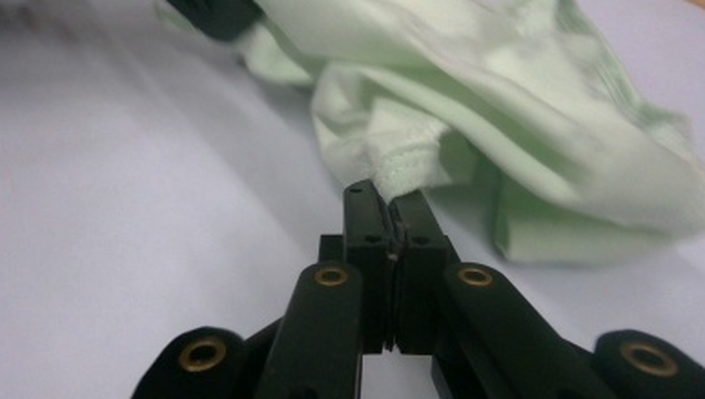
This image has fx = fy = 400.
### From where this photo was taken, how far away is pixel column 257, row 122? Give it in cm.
17.8 cm, roughly.

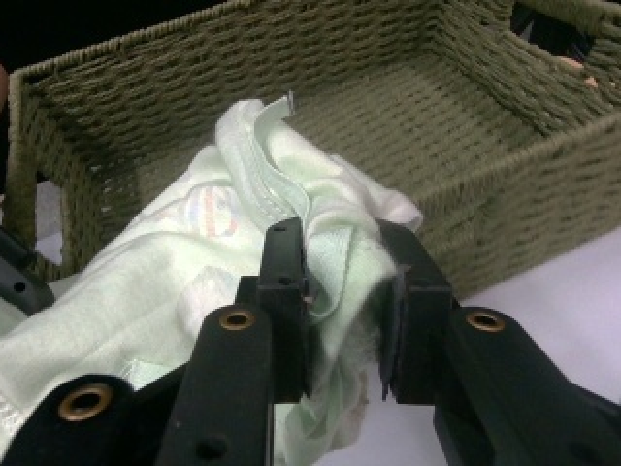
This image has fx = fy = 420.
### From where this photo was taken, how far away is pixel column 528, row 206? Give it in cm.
22.6 cm, roughly.

